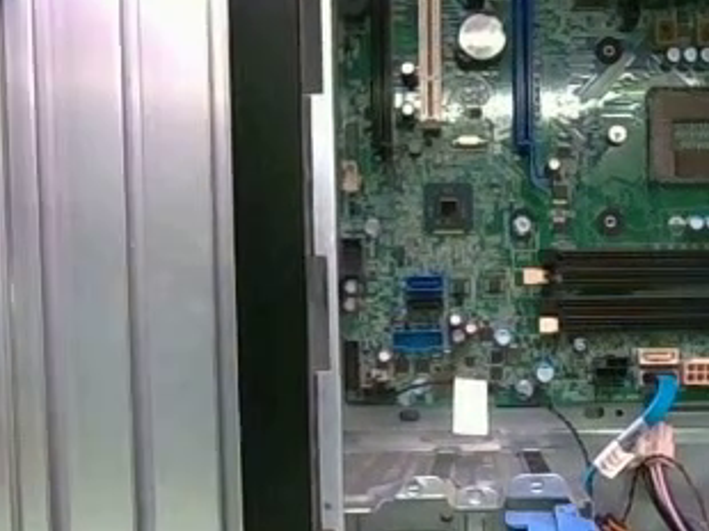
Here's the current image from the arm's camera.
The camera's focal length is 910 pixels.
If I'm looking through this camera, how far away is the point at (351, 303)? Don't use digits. Four hundred millimetres.
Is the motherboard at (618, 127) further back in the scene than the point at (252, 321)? Yes.
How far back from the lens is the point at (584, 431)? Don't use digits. Three hundred ninety-seven millimetres.
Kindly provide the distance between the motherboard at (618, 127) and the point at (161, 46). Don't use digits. Two hundred eleven millimetres.
